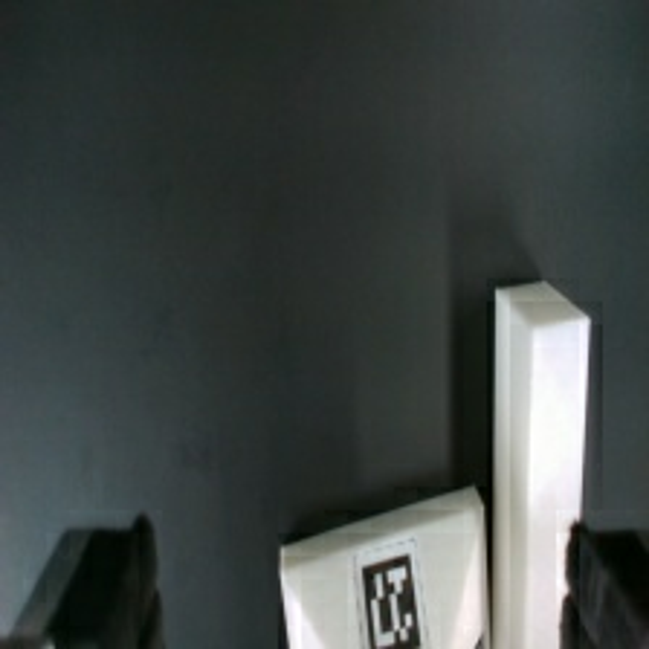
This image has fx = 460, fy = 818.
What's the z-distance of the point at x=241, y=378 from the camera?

Approx. 185 millimetres

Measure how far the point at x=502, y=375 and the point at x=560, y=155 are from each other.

Approx. 53 millimetres

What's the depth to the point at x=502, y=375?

Approx. 183 millimetres

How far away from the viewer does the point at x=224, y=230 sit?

Approx. 175 millimetres

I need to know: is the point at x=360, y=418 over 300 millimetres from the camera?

No

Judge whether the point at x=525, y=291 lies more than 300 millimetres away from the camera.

No

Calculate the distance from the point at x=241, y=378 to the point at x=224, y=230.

Approx. 34 millimetres

